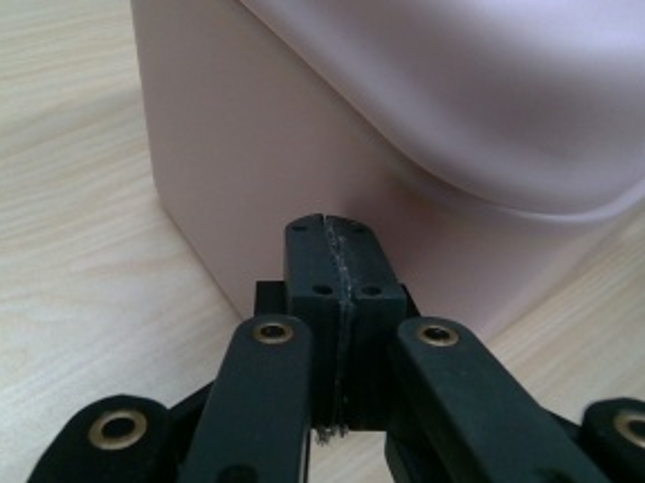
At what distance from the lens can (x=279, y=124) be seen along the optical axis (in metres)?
0.103

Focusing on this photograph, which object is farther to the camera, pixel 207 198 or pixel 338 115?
pixel 207 198

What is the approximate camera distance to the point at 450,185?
0.254ft

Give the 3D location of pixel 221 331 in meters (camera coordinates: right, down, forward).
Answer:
(-0.040, 0.035, 0.191)

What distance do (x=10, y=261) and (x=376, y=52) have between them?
18.2 centimetres

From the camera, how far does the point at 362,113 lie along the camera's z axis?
0.263ft

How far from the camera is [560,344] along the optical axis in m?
0.218

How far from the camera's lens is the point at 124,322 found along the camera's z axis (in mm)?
185

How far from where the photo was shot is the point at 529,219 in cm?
7.8

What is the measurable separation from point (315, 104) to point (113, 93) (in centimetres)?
21.8

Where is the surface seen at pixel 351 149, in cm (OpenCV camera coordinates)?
(0.5, -1.7, 8.9)

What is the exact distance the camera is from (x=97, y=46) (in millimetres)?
290

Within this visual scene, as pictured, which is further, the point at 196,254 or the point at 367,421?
the point at 196,254

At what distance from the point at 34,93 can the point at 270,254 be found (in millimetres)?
193

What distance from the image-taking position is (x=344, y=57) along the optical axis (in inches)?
3.07

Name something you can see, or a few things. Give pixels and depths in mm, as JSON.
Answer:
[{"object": "box wall", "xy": [259, 167], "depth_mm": 127}]

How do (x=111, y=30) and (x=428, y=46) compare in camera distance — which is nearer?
(x=428, y=46)

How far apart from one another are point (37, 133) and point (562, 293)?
10.58 inches
